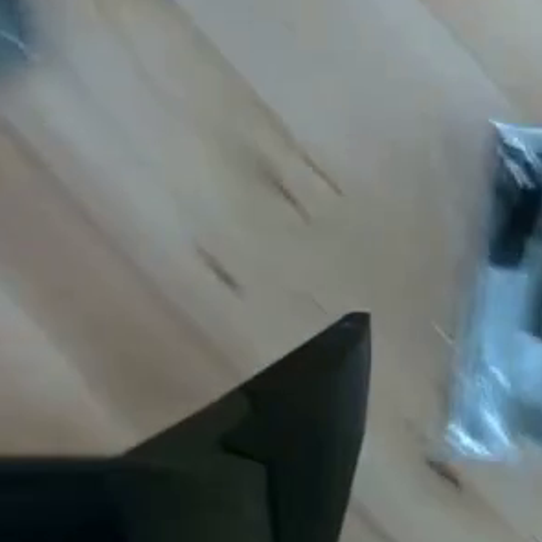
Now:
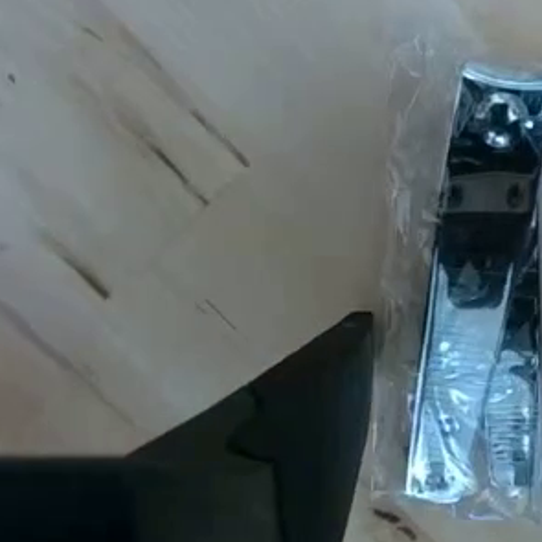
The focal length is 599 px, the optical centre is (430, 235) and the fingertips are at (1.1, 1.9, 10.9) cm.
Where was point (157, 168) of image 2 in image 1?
[276, 196]
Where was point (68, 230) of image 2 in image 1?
[213, 243]
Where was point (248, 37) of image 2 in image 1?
[347, 104]
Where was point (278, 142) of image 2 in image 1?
[366, 176]
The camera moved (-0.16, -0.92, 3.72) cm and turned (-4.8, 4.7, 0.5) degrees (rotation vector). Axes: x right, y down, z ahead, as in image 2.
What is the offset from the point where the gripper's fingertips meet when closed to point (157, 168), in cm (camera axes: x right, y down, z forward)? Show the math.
In image 1: (276, 196)
Lens distortion: small
Without the rotation = (276, 196) rotated by (4.8, -4.7, -0.5) degrees = (220, 145)
Shift in x = 220 - 157 = 63 px
Pixels from centre = 220 - 430 = -210 px
Depth = (focal length * move right - pixels from centre * move ahead) / shift = (599 * (-0.16) - (-210) * 3.72) / 63 = (-95.84 - (-781.2)) / 63 = 685.36 / 63 = 10.9 cm
Right of the camera = (x - centre x) * depth / focal length = (157 - 430) * 10.9 / 599 = -5.0 cm
Down from the camera = (y - centre y) * depth / focal length = (168 - 235) * 10.9 / 599 = -1.2 cm
From the fingertips = (right, down, depth) - fingertips = (-5.0, -1.2, 10.9) - (1.1, 1.9, 10.9) = (-6.1, -3.1, 0.0) cm
Is that point where the fingertips would close? no
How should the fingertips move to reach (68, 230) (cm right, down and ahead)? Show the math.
In image 1: (213, 243)
Lens distortion: small
Without the rotation = (213, 243) rotated by (4.8, -4.7, -0.5) degrees = (155, 194)
Shift in x = 155 - 68 = 87 px
Pixels from centre = 155 - 430 = -275 px
Depth = (focal length * move right - pixels from centre * move ahead) / shift = (599 * (-0.16) - (-275) * 3.72) / 87 = (-95.84 - (-1023)) / 87 = 927.16 / 87 = 10.7 cm
Right of the camera = (x - centre x) * depth / focal length = (68 - 430) * 10.7 / 599 = -6.5 cm
Down from the camera = (y - centre y) * depth / focal length = (230 - 235) * 10.7 / 599 = -0.1 cm
From the fingertips = (right, down, depth) - fingertips = (-6.5, -0.1, 10.7) - (1.1, 1.9, 10.9) = (-7.6, -2.0, -0.2) cm
Is that point where the fingertips would close? no
